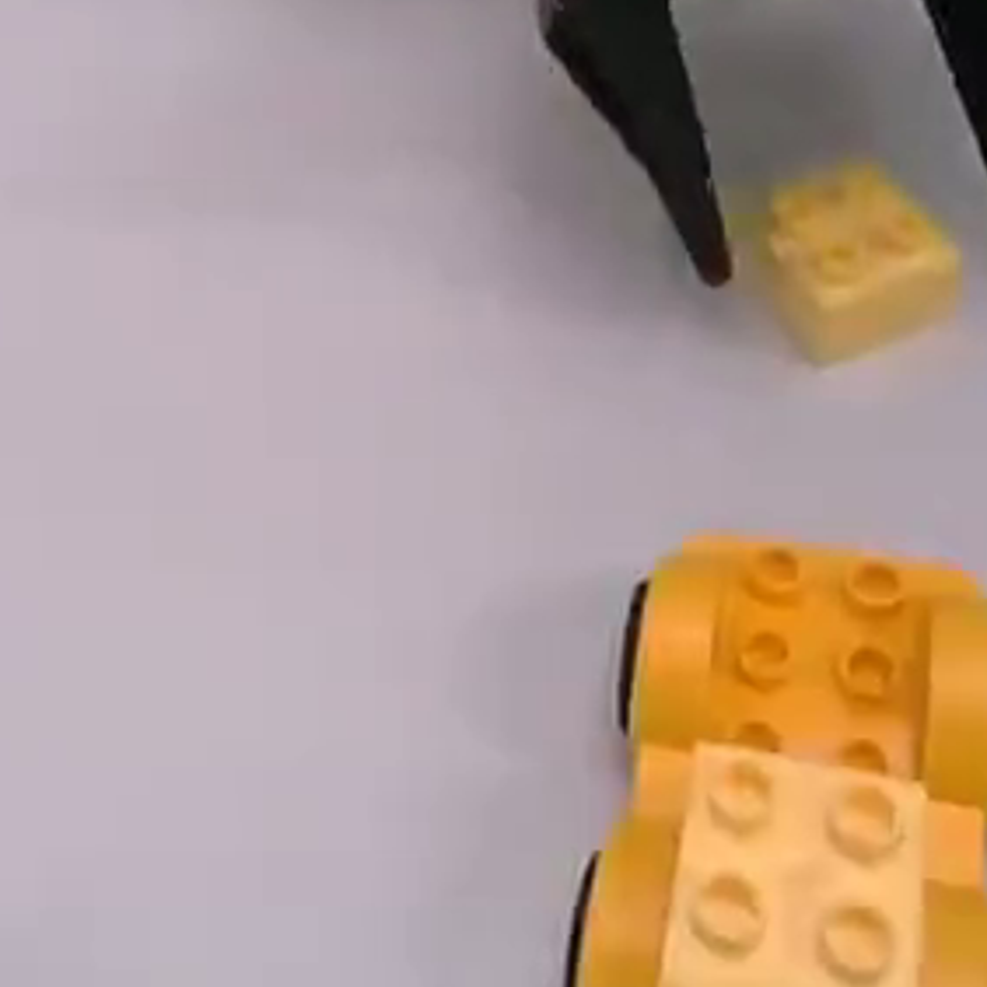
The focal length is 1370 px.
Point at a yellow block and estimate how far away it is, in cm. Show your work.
Position in the image: (859, 271)
Edges: (768, 297), (933, 220)
Size in the image = √((933 - 768)² + (297 - 220)²) = 182 px
Actual size ≈ 3.6 cm
Distance = focal length · actual size / size in the image = 1370 · 3.6 / 182 = 27.1 cm
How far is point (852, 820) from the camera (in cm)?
18.5
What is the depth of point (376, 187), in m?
0.353
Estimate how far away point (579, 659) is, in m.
0.252
